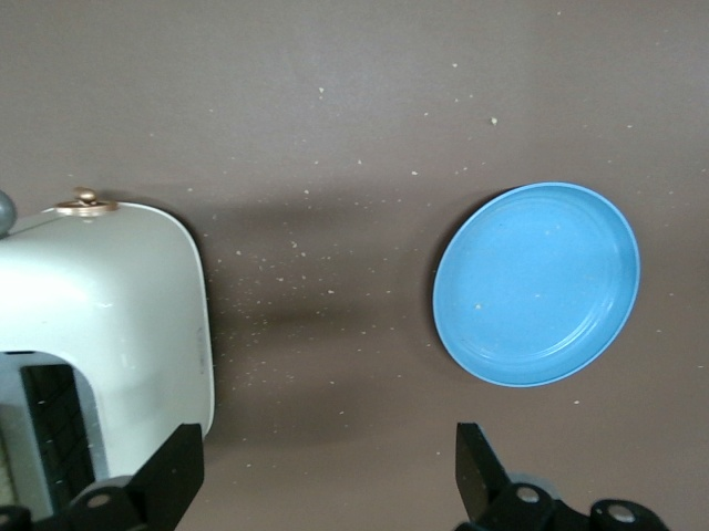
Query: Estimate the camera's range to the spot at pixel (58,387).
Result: 24.4 cm
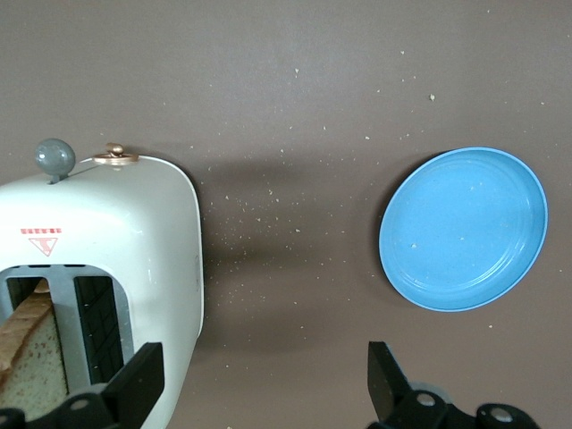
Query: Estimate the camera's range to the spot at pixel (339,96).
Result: 36.0 cm
